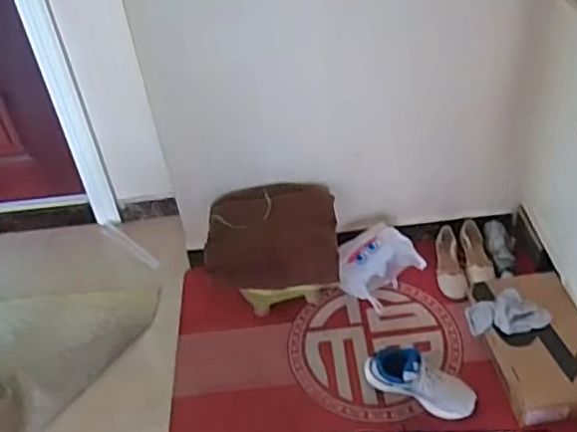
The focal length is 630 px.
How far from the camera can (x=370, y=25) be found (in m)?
1.872

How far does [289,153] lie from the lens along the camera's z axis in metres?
1.978

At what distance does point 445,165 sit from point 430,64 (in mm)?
348

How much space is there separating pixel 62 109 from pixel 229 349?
3.249ft

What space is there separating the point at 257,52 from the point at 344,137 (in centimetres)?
39.3

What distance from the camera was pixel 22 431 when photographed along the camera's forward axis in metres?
1.671

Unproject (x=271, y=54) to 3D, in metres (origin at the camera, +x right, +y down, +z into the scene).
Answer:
(-0.049, -0.474, 1.843)

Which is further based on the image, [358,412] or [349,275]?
[349,275]

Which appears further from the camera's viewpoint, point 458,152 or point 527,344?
point 458,152

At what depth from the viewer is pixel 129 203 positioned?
94.25 inches

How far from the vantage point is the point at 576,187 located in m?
1.593

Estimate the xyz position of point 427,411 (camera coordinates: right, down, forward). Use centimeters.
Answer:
(36.9, 52.2, 166.2)

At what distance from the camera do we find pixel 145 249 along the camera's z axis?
2263mm

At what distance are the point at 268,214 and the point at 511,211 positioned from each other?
2.763 feet

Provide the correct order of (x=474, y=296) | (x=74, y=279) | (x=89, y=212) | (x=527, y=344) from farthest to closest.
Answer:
(x=89, y=212) → (x=74, y=279) → (x=474, y=296) → (x=527, y=344)

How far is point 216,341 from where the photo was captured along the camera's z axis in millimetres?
1884

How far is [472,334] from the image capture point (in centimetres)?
178.7

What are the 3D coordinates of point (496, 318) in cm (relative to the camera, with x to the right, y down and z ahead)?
(55.3, 27.1, 164.9)

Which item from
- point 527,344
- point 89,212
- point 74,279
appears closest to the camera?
point 527,344

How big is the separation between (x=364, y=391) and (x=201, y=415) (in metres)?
0.444

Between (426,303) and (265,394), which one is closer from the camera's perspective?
(265,394)

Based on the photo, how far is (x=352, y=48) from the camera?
6.219ft

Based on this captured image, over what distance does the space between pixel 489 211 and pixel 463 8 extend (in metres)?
0.679
